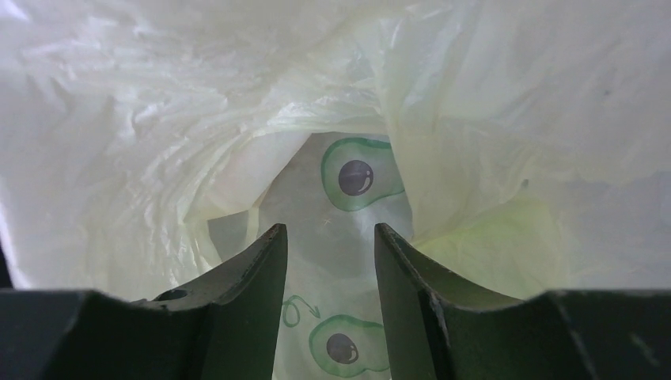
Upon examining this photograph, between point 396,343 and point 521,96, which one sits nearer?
point 396,343

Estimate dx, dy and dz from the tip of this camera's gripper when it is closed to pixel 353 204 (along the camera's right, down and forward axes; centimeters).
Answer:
(1.4, -0.9, 7.2)

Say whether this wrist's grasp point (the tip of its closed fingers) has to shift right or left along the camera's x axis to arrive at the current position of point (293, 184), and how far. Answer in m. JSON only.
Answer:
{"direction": "left", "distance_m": 0.026}

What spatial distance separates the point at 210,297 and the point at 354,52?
17.7 cm

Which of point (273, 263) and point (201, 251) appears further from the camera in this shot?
point (201, 251)

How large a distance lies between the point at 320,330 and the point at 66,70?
0.922 feet

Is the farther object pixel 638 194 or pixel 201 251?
pixel 201 251

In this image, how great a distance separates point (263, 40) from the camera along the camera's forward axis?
0.222m

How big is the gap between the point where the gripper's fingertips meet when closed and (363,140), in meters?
0.086

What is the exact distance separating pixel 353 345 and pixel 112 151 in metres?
0.236

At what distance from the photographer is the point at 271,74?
0.225 metres

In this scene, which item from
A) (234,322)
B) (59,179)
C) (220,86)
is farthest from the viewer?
(59,179)

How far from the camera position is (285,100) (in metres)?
0.227

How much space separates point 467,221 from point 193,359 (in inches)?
7.12

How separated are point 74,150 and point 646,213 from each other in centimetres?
39.0

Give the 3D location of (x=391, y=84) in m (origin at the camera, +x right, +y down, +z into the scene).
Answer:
(0.035, -0.065, 0.206)

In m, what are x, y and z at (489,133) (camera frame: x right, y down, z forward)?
(0.090, -0.034, 0.197)

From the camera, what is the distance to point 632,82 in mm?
173

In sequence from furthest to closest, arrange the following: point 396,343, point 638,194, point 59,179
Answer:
point 59,179, point 638,194, point 396,343

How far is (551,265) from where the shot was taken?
19.3 cm

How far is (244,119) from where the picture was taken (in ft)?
0.778

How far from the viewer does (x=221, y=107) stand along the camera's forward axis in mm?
240

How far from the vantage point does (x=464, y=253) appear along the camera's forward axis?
20.1cm

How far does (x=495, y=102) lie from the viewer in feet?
0.640

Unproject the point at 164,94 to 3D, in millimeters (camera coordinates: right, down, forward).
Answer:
(-126, -72, 252)

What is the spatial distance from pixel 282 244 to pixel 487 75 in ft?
0.505

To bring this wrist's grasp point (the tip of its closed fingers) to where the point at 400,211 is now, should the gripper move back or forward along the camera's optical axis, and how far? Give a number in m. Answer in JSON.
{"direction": "forward", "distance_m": 0.063}
